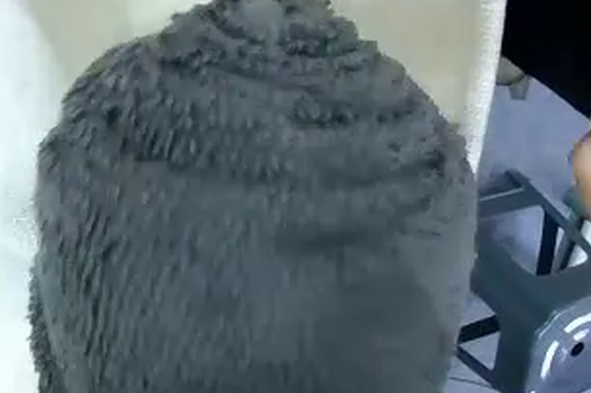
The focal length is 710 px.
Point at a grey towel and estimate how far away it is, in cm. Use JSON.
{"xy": [259, 205], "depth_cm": 9.3}
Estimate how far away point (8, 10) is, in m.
0.159
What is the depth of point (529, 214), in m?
1.293
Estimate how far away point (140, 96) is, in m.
0.100
